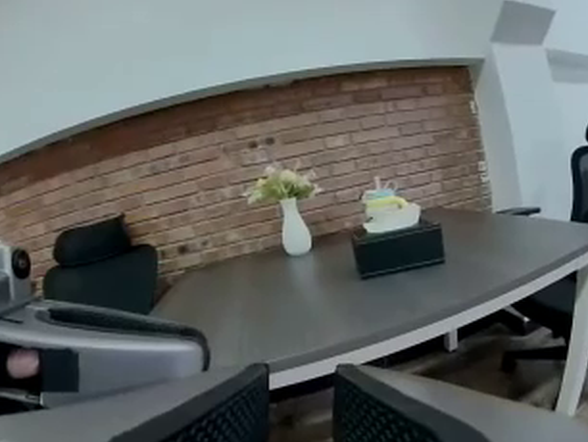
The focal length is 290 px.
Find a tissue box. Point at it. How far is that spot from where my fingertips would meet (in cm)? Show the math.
Where the fingertips would meet: pixel (284, 360), depth ≈ 10.7 cm
Tissue box: pixel (412, 246), depth ≈ 64.1 cm
Forward = object depth − fingertip depth = 64.1 − 10.7 = 53.4 cm
Right of the fingertips ≈ 26.0 cm
Down from the fingertips ≈ -0.1 cm
Straight-line distance = √(forward² + right² + down²) = √(53.4² + 26.0² + (-0.1)²) = 59.4 cm
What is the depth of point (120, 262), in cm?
95.3
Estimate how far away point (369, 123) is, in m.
1.23
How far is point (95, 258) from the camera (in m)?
0.95
